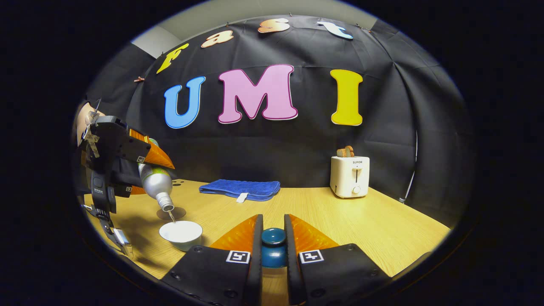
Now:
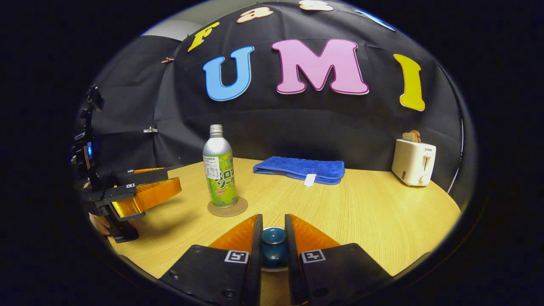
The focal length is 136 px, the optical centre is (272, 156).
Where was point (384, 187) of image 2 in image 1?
[313, 201]
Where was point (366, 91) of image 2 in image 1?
[295, 115]
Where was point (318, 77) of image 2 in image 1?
[252, 106]
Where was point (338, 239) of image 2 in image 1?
hidden
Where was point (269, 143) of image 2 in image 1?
[214, 167]
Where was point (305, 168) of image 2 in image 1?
[241, 188]
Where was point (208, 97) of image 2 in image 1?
[165, 123]
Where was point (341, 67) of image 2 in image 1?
[274, 94]
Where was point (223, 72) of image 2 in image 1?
[179, 100]
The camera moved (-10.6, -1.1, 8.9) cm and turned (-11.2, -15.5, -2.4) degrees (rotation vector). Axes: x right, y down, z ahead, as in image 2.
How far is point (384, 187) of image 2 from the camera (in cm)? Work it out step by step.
Match in image 1: (313, 201)
Lens distortion: too large to triangulate
Estimated depth ≈ 32.8 cm
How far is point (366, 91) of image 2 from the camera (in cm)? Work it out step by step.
Match in image 1: (295, 115)
Lens distortion: too large to triangulate
Estimated depth ≈ 37.4 cm
